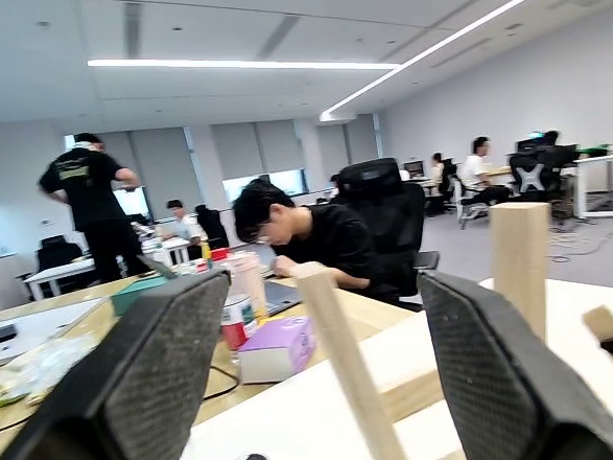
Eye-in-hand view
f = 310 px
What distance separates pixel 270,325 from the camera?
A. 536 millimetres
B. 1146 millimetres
A
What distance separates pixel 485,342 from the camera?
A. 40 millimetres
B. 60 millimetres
B
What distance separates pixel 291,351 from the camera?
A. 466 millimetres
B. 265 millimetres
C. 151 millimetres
A
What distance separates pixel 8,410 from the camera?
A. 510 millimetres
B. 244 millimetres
A
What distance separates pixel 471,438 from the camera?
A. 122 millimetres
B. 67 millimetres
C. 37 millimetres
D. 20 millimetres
B
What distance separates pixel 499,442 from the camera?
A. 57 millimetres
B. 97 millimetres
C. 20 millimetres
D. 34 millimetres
A
